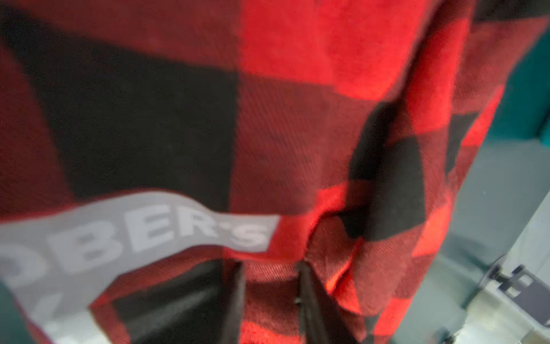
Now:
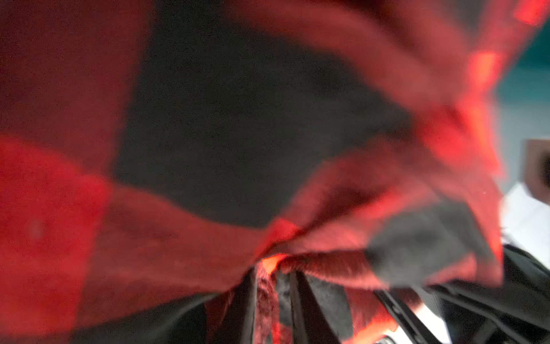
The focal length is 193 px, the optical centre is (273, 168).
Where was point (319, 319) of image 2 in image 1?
on the gripper
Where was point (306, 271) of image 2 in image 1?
on the gripper
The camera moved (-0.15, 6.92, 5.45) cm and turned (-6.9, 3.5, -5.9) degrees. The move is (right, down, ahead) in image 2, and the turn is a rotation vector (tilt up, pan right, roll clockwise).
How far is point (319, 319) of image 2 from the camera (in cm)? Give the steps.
Same point in image 1: it moves with the camera, so can't triangulate
Estimated depth ≈ 6.3 cm
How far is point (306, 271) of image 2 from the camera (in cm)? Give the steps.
Same point in image 1: it moves with the camera, so can't triangulate
Estimated depth ≈ 10.2 cm
